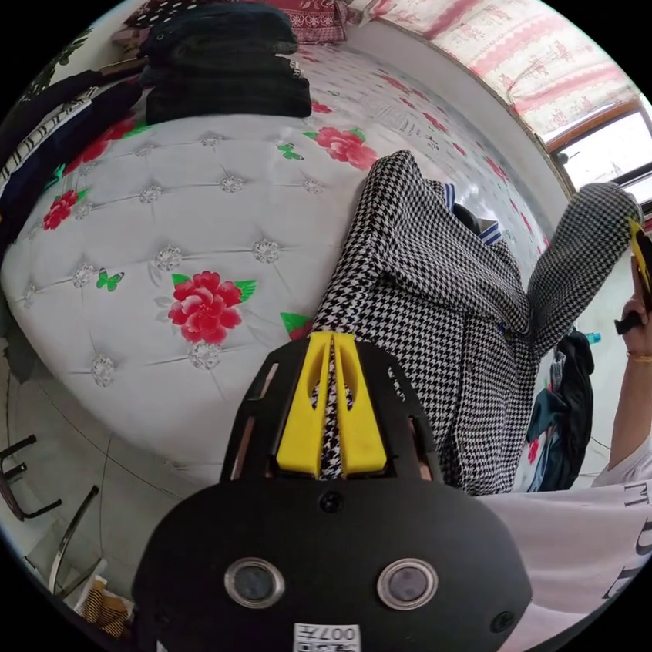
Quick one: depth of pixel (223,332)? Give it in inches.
8.1 in

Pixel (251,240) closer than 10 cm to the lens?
nope

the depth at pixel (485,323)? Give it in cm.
32.0 cm

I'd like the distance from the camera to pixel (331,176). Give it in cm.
30.4 cm

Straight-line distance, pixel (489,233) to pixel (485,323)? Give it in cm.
22.5 cm

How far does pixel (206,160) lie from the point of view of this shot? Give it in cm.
23.2 cm

